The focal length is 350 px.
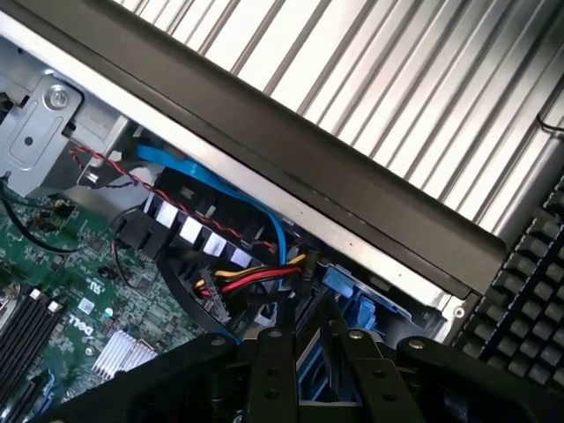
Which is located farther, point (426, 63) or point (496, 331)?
point (426, 63)

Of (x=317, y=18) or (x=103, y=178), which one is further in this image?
(x=317, y=18)

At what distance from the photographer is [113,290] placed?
32.8cm

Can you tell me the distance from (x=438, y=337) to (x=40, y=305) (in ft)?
1.122

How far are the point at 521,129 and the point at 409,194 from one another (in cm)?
26.1

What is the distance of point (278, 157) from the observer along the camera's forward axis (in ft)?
0.554

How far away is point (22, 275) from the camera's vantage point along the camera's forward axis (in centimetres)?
33.1

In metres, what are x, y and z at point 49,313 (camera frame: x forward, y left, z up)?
(0.322, 0.218, -0.092)

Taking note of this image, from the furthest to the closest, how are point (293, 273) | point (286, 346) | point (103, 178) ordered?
point (103, 178), point (293, 273), point (286, 346)

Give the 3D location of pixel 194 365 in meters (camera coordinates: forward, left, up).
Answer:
(0.090, 0.023, -0.039)

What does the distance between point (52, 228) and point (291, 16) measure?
316mm

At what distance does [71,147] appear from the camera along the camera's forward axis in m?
0.253

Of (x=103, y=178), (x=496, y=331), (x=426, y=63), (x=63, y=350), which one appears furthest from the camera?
(x=426, y=63)

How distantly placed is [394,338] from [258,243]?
10.5 cm

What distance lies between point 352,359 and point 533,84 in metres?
0.383

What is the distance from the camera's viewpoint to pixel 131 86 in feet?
0.575

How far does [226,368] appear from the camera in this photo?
97mm

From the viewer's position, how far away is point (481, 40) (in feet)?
1.144

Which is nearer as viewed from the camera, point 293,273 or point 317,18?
point 293,273

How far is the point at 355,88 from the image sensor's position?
0.351 meters

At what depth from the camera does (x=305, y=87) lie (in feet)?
1.155

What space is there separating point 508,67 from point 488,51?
0.083 feet

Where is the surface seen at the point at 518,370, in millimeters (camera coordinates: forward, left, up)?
(297, -206, -135)
